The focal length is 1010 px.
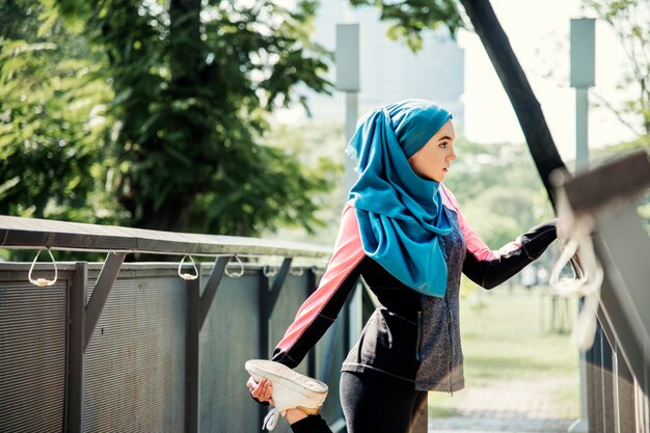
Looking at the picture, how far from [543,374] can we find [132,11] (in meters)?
9.08

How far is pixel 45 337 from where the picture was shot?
9.07 ft

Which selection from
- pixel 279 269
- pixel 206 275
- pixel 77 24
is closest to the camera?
pixel 206 275

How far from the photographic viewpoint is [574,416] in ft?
35.4

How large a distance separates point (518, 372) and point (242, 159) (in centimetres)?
699

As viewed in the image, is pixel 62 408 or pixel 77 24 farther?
pixel 77 24

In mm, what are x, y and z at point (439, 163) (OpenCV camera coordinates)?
(322, -148, 2818)

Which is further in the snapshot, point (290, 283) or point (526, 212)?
point (526, 212)

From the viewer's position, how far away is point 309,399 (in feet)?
8.17

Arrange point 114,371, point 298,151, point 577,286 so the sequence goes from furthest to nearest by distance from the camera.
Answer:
1. point 298,151
2. point 114,371
3. point 577,286

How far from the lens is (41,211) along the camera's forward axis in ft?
39.4

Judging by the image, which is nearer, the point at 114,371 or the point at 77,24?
the point at 114,371

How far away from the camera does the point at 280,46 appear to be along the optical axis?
41.5 feet

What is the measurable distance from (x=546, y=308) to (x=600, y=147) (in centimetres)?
3073

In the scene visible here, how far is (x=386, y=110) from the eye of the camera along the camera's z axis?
9.41 ft

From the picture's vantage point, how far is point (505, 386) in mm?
14602

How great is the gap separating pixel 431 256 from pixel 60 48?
11.6 meters

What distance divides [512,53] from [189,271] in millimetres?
1874

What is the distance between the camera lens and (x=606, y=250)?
1.91 m

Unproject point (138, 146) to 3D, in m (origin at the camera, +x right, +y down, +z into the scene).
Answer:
(-2.30, -0.86, 12.43)

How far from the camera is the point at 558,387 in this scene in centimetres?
1447

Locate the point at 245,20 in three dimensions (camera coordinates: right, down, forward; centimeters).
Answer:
(-99, -245, 1256)

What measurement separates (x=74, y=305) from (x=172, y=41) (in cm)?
940
